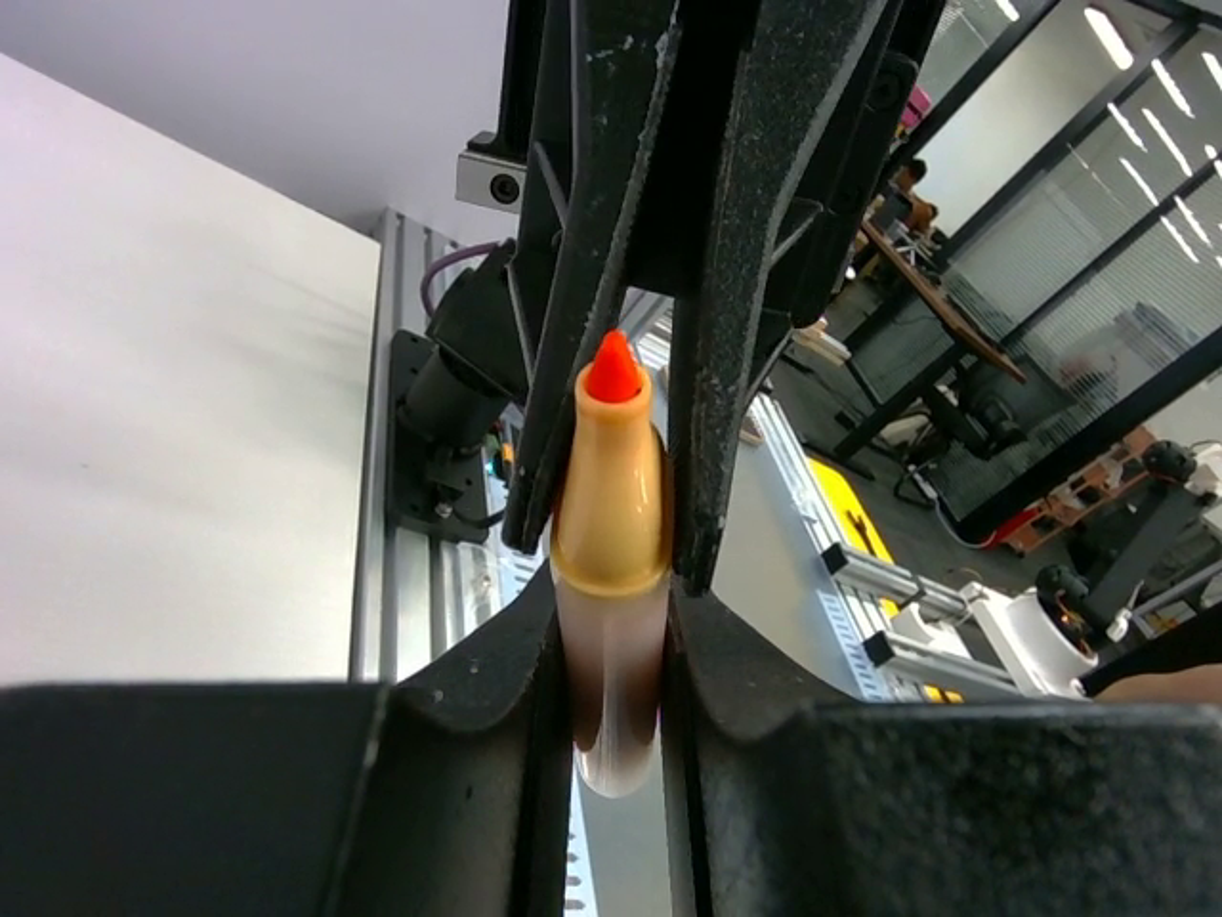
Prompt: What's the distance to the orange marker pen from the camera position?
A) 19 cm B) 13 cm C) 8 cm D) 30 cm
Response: C)

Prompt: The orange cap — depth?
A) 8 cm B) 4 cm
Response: A)

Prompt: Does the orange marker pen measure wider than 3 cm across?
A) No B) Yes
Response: A)

